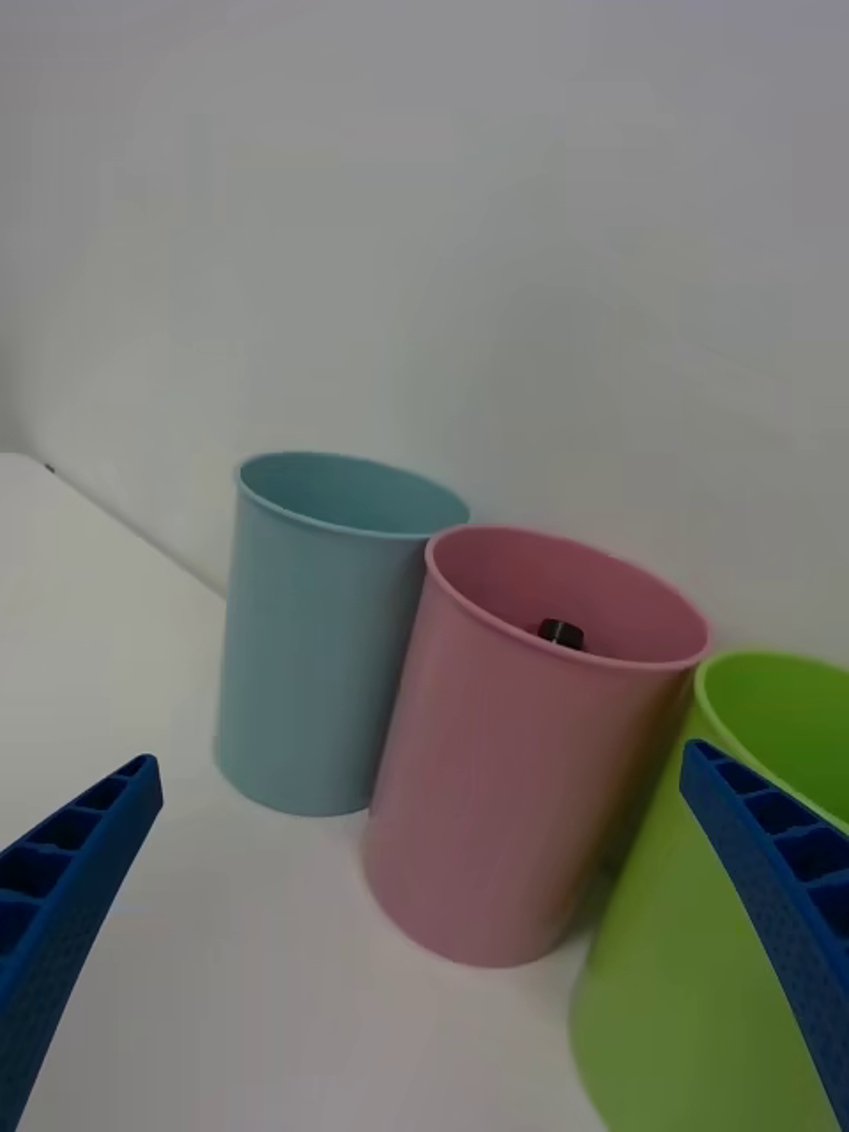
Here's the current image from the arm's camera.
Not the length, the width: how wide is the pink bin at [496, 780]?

Somewhere near 14 centimetres.

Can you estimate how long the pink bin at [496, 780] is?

It measures roughly 27 centimetres.

